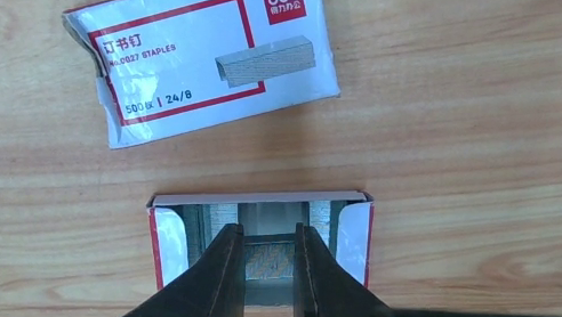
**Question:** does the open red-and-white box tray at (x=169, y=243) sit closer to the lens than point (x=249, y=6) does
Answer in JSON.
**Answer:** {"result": false}

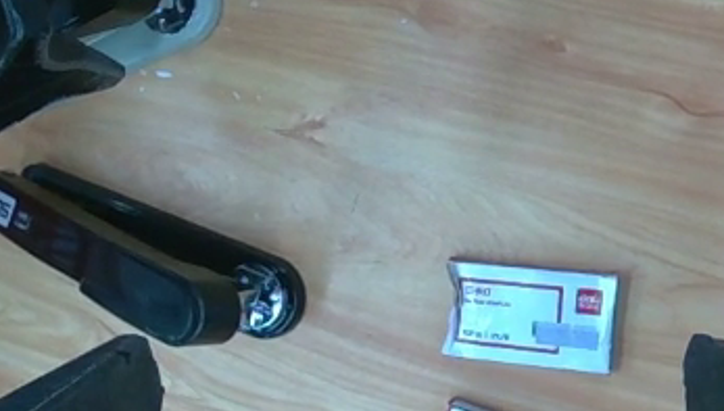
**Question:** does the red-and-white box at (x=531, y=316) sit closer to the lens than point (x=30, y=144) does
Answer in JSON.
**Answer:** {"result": true}

